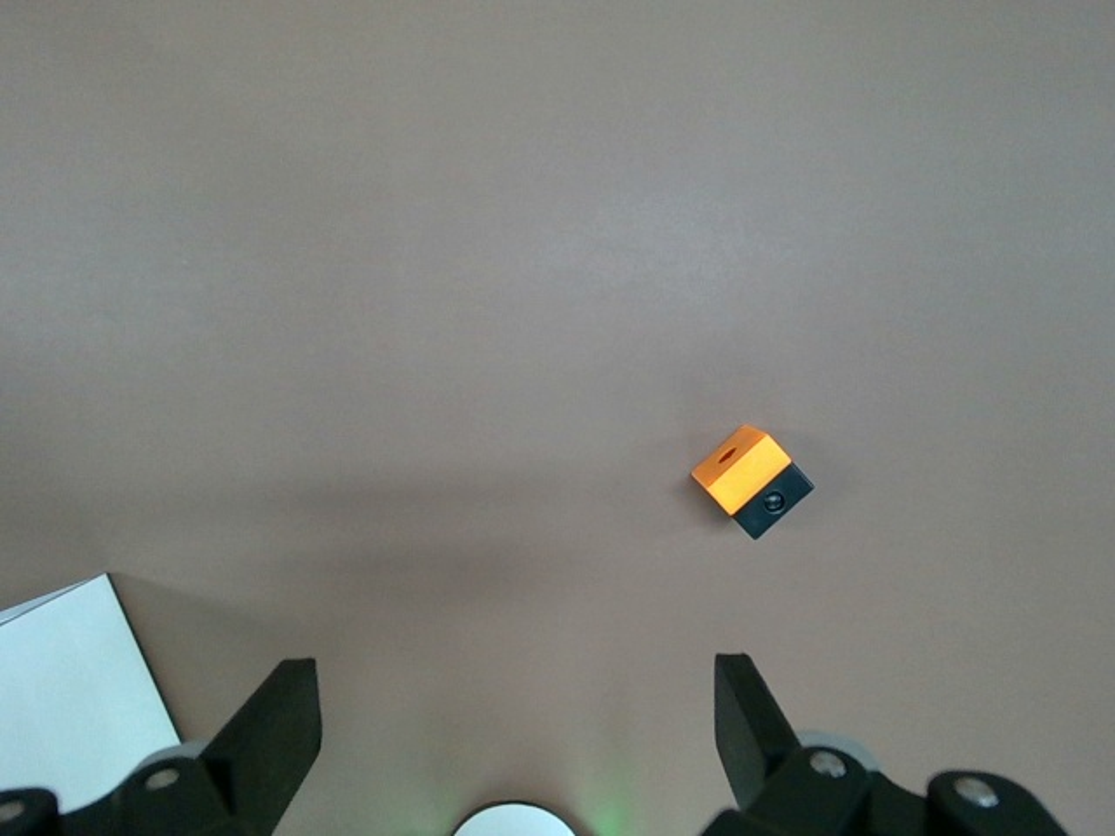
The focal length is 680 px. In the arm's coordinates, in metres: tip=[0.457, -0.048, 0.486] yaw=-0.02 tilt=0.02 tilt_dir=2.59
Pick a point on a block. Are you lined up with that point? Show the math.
Block: at (755, 481)
Spot straight below the gripper: (555, 429)
Error right in the image ≈ 0.172 m
Error up in the image ≈ -0.039 m
Image right, in the arm's axes = (cos(yaw), sin(yaw)) = (cos(-0.02), sin(-0.02)) = (1.000, -0.020)
Image up, in the arm's axes = (-sin(yaw), cos(yaw)) = (0.020, 1.000)
Move = error right · image right + error up · image up = 0.172 · (1.000, -0.020) + (-0.039) · (0.020, 1.000) = (0.171, -0.042) m
Target = tip + move = (0.457, -0.048) + (0.171, -0.042) = (0.628, -0.090) m
Length of the move = √(0.171² + (-0.042)²) = 0.176 m
Lined up (within 0.02 m)? 0.176 ≥ 0.02, so no
